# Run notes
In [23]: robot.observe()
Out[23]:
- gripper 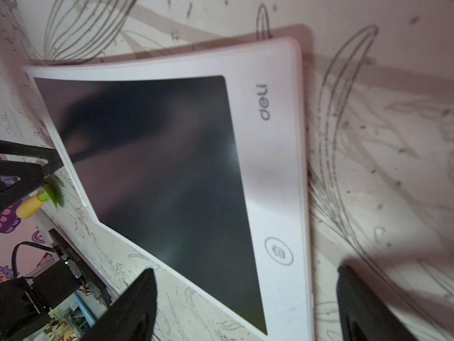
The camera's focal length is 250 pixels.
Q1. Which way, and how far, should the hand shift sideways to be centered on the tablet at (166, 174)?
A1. left: 4.6 cm

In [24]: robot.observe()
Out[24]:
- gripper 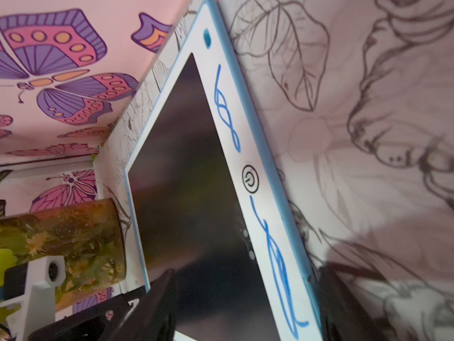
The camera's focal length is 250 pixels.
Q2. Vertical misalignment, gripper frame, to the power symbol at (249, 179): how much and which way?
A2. up: 1.8 cm

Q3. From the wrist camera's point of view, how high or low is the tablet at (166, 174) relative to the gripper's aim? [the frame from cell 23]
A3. up: 0.9 cm

